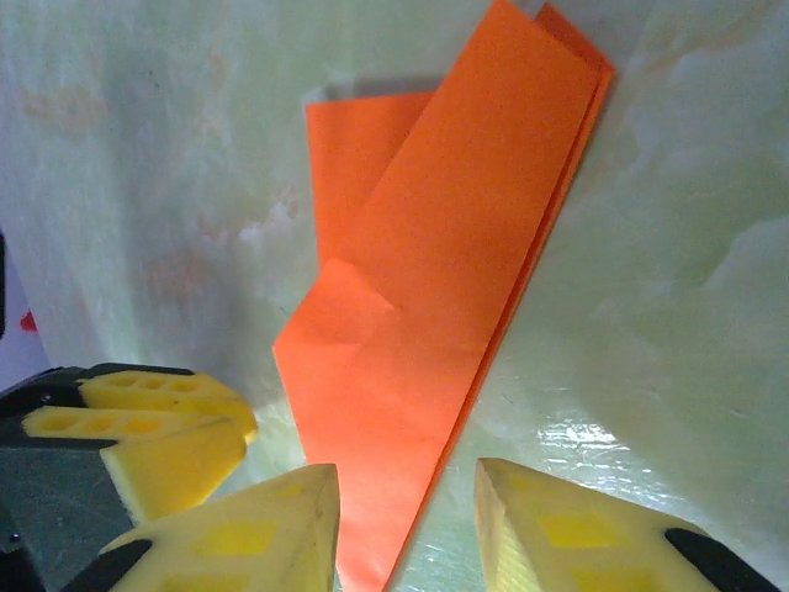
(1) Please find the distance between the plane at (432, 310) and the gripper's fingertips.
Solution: 4.0 cm
